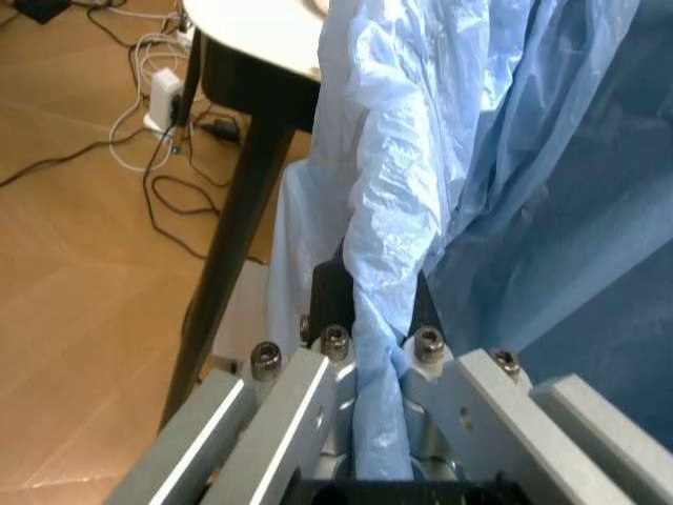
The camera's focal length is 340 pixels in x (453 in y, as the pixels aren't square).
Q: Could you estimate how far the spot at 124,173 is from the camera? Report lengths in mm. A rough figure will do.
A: 1018
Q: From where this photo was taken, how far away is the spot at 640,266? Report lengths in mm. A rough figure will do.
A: 163
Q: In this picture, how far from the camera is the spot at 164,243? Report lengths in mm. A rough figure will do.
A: 973
